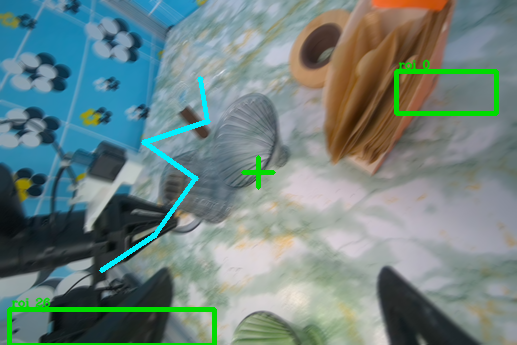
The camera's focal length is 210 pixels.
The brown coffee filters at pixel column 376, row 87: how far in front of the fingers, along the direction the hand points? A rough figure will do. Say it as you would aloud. eleven centimetres
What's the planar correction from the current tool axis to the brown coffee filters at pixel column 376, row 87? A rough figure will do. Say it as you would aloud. right: eight centimetres, then up: six centimetres
